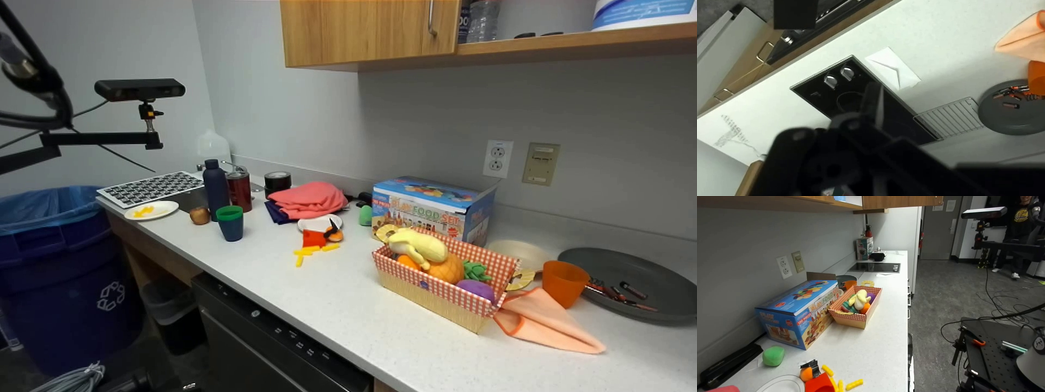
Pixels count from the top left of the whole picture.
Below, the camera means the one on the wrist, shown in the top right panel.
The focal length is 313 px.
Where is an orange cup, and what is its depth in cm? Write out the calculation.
Pixel: (1043, 75)
Edges: (1044, 62), (1044, 95)
Size in pixels = 95 - 62 = 33 px
True size ≈ 8.3 cm
Depth = focal length * true size / size in pixels = 313 * 8.3 / 33 = 78.7 cm
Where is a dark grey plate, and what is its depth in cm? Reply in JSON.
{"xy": [1009, 121], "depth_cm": 96.9}
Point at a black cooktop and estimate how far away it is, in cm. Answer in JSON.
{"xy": [903, 121], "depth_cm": 106.2}
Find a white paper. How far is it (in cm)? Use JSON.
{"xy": [890, 65], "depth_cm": 91.2}
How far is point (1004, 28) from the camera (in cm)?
77.7
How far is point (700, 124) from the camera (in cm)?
129.0
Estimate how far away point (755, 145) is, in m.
1.341
